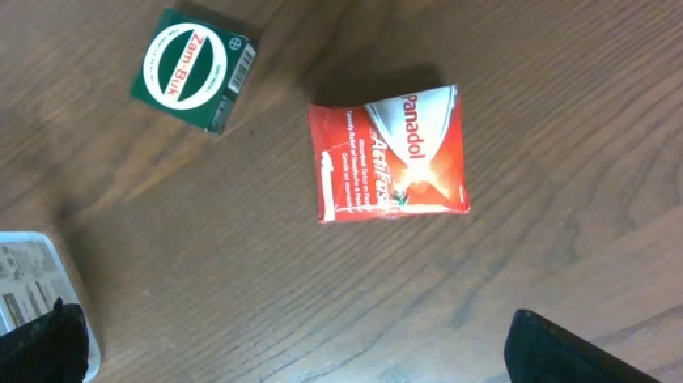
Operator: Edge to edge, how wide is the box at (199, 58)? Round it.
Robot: 6 centimeters
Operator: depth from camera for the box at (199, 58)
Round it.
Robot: 26 centimeters
